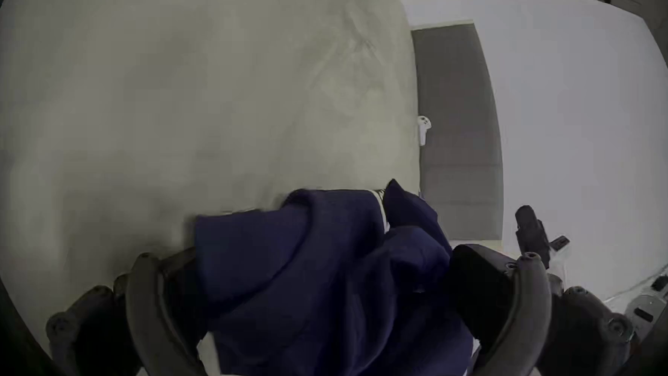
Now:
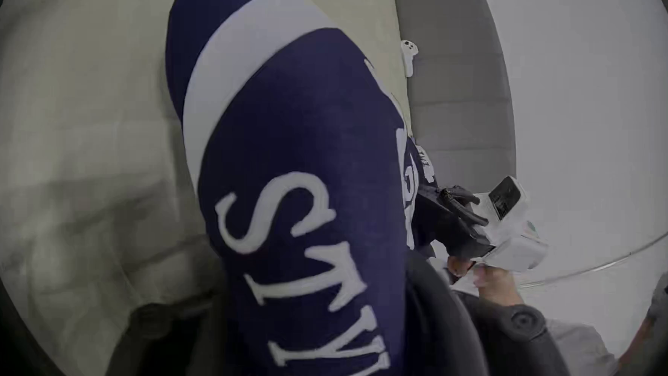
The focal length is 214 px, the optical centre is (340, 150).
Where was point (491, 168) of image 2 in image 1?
[482, 221]
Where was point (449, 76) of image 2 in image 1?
[454, 146]
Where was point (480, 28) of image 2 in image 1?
[482, 106]
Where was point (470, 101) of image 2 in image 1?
[469, 166]
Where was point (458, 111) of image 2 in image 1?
[458, 174]
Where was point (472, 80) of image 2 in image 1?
[471, 149]
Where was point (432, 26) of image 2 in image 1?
[444, 103]
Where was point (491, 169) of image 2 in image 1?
[482, 222]
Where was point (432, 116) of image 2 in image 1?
[437, 177]
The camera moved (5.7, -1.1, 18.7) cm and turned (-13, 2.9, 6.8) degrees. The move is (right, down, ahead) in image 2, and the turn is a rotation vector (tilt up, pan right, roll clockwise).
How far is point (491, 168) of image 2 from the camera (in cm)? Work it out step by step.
Same point in image 1: (482, 221)
Lens distortion: too large to triangulate
Depth ~ 59.8 cm
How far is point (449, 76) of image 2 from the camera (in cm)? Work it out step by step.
Same point in image 1: (454, 146)
Lens distortion: too large to triangulate
Depth ~ 63.5 cm
